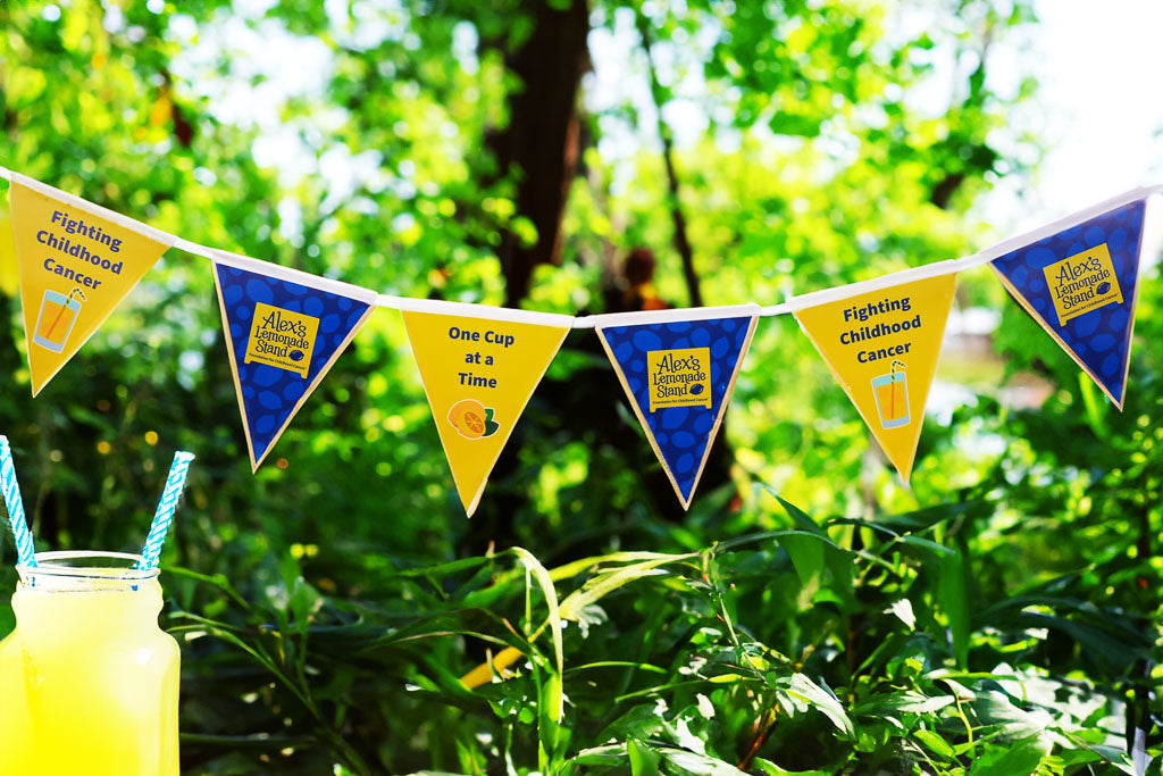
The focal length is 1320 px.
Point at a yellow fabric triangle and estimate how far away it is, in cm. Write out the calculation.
Location: (70, 270)
Edge pixels: (36, 393), (83, 202)
Apparent size = √((83 - 36)² + (393 - 202)²) = 197 px
Physical size ≈ 12.7 cm
Distance = focal length · physical size / apparent size = 1320 · 12.7 / 197 = 85.1 cm
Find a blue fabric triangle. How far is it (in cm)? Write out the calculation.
Location: (1101, 322)
Edge pixels: (1074, 226), (1117, 402)
Apparent size = √((1117 - 1074)² + (402 - 226)²) = 181 px
Physical size ≈ 11.9 cm
Distance = focal length · physical size / apparent size = 1320 · 11.9 / 181 = 86.8 cm
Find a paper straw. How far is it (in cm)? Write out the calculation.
Location: (165, 510)
Edge pixels: (145, 569), (185, 452)
Apparent size = √((185 - 145)² + (569 - 452)²) = 124 px
Physical size ≈ 6.6 cm
Distance = focal length · physical size / apparent size = 1320 · 6.6 / 124 = 70.3 cm
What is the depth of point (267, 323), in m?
0.878
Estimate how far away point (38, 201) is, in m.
0.854
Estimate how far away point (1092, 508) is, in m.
1.037
